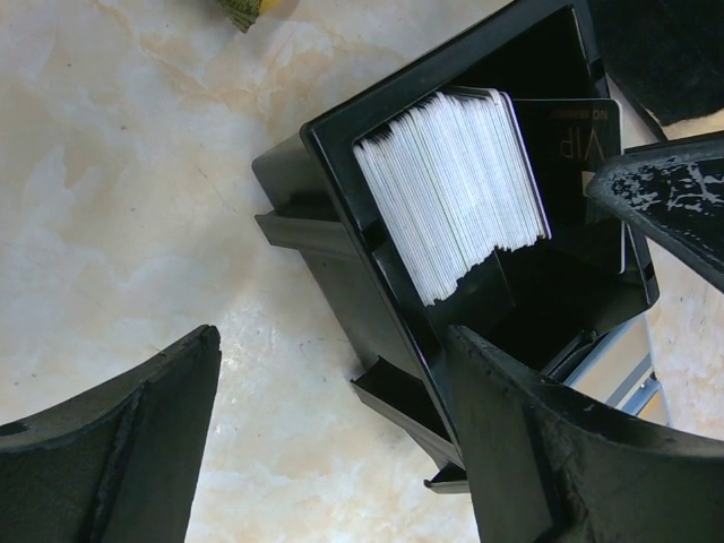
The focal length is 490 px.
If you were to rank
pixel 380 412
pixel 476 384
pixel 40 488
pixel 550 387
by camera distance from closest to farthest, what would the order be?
pixel 40 488
pixel 550 387
pixel 476 384
pixel 380 412

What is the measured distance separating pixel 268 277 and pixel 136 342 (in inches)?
2.26

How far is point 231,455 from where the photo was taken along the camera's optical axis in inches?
8.07

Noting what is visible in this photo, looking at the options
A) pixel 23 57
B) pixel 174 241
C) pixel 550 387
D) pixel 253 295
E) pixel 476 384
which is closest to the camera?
pixel 550 387

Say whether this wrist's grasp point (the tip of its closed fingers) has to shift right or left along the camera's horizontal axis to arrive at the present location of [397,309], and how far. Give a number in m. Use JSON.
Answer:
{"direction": "right", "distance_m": 0.020}

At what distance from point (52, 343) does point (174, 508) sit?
0.301 ft

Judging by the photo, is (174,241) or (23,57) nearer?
(23,57)

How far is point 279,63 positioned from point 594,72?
0.386ft

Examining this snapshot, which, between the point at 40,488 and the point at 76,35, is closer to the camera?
the point at 40,488

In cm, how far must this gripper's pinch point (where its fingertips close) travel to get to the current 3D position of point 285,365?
7.3

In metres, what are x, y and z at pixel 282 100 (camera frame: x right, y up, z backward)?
(-0.033, 0.070, -0.197)

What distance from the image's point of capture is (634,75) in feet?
0.926

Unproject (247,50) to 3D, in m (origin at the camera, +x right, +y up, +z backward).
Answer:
(-0.045, 0.086, -0.186)

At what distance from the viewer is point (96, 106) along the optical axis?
0.160m

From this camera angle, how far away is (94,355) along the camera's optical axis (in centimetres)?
17.0

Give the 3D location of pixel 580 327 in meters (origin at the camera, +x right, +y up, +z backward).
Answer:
(0.102, -0.026, -0.235)

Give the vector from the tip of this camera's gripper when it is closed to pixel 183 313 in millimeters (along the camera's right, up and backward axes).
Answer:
(-60, 3, -37)

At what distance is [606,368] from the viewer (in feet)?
1.123

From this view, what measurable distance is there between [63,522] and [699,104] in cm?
36.0

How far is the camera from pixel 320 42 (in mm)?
203

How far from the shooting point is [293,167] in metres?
0.155

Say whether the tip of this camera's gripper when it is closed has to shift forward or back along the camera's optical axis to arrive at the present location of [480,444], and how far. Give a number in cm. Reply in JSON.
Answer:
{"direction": "back", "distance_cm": 3.3}

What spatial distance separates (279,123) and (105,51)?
0.221 feet

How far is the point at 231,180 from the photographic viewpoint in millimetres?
189

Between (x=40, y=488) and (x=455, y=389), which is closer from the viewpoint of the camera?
(x=40, y=488)

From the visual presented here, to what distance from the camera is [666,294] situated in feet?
1.303

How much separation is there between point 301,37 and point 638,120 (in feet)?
0.817
